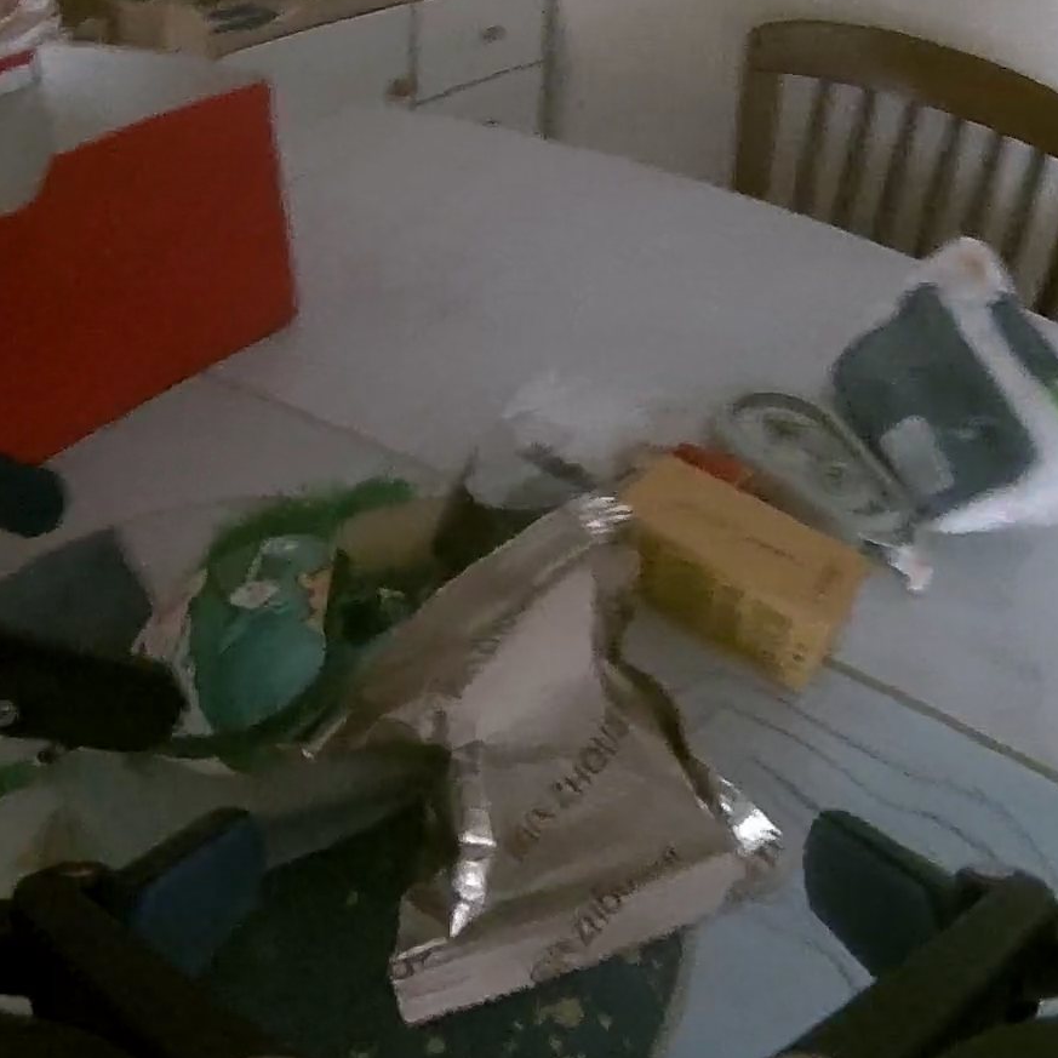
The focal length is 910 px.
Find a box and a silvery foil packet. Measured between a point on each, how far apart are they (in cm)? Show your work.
Box: at (731, 567), depth ≈ 22.8 cm
Silvery foil packet: at (590, 835), depth ≈ 18.5 cm
Gap across the image ≈ 7.0 cm
Depth gap = 22.8 − 18.5 = 4.3 cm
Straight-line distance = √(gap across the image² + depth gap²) = √(7.0² + 4.3²) = 8.2 cm
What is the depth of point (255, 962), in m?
0.182
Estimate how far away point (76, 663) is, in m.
0.130
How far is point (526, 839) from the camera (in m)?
0.177
